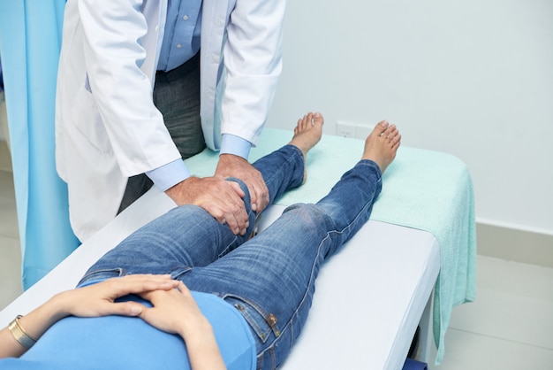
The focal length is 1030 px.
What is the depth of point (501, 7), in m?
3.441
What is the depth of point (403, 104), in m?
3.723
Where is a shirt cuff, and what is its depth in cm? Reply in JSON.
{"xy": [169, 174], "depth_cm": 275.9}
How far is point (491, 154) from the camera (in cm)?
365.7
